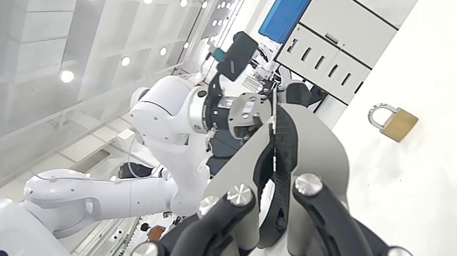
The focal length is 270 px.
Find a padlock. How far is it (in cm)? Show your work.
Pixel: (400, 123)
Opposite edges: (382, 134), (398, 108)
Size in the image = sqrt((398 - 382)^2 + (134 - 108)^2) = 31 px
Actual size: about 4.2 cm
Distance = focal length * actual size / size in the image = 270 * 4.2 / 31 = 36.6 cm
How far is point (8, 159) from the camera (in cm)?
370.9
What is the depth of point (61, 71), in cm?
384.4
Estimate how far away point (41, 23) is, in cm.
317.3
